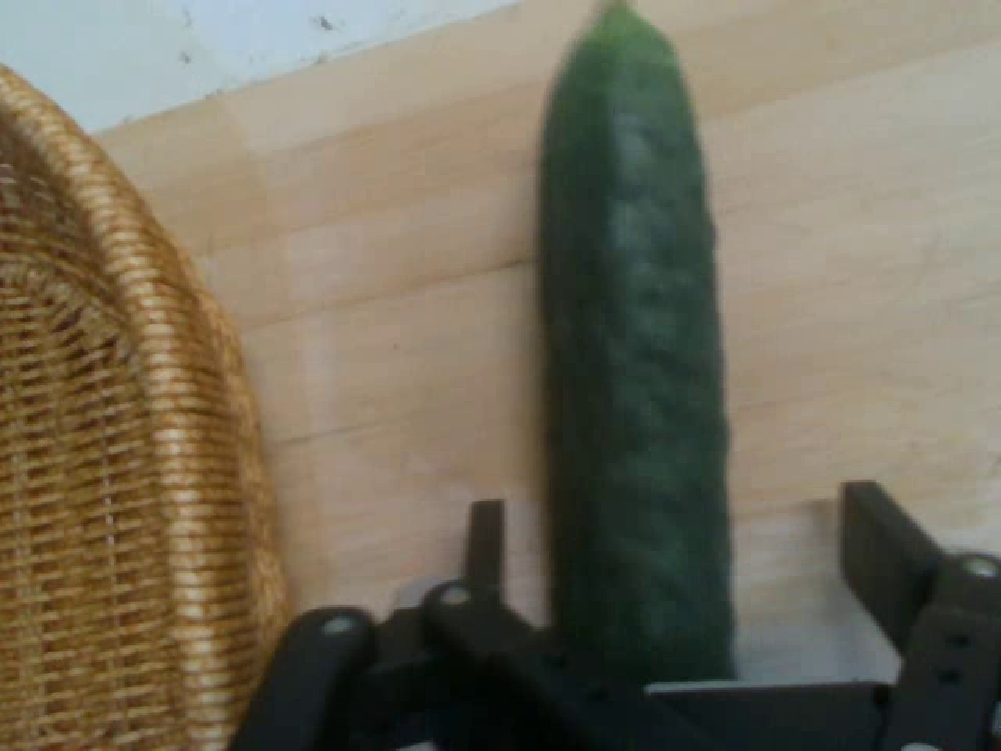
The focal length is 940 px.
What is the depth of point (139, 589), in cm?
23.4
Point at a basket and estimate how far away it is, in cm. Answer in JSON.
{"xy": [144, 593], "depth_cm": 23.4}
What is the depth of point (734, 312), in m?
0.223
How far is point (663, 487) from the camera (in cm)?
18.2
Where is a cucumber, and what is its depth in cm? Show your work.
Pixel: (637, 438)
Endpoints: (545, 345), (720, 339)
Size in pixels = sqrt((720 - 545)**2 + (345 - 339)**2) = 175 px
Physical size ~ 3.7 cm
Depth = focal length * physical size / size in pixels = 940 * 3.7 / 175 = 19.9 cm
